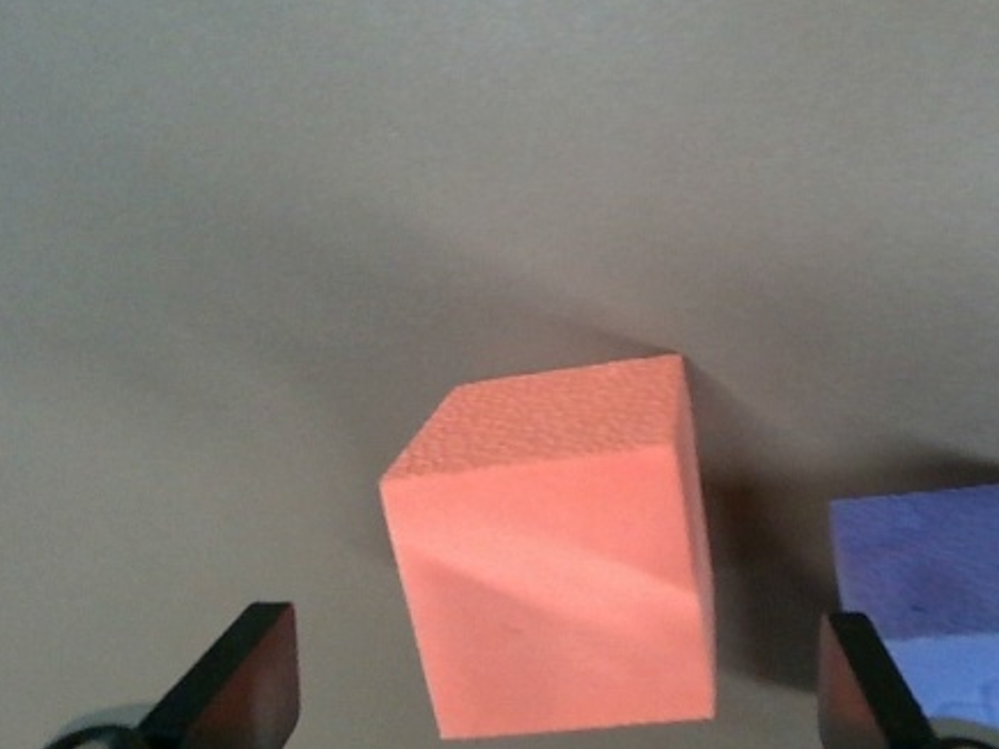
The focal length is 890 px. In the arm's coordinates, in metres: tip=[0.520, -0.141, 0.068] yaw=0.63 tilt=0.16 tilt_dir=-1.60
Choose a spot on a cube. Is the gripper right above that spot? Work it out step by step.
Cube: at (554, 545)
Spot straight below the gripper: (569, 619)
Gap right in the picture ≈ -0.002 m
Gap up in the picture ≈ 0.015 m
Picture right, in the arm's axes = (cos(yaw), sin(yaw)) = (cos(0.63), sin(0.63)) = (0.808, 0.589)
Picture up, in the arm's axes = (-sin(yaw), cos(yaw)) = (-0.589, 0.808)
Move = gap right × picture right + gap up × picture up = -0.002 × (0.808, 0.589) + 0.015 × (-0.589, 0.808) = (-0.010, 0.011) m
New position = tip + move = (0.520, -0.141) + (-0.010, 0.011) = (0.510, -0.130) m
Distance to move = √((-0.010)² + 0.011²) = 0.015 m
Lined up (within 0.02 m)? 0.015 < 0.02, so yes
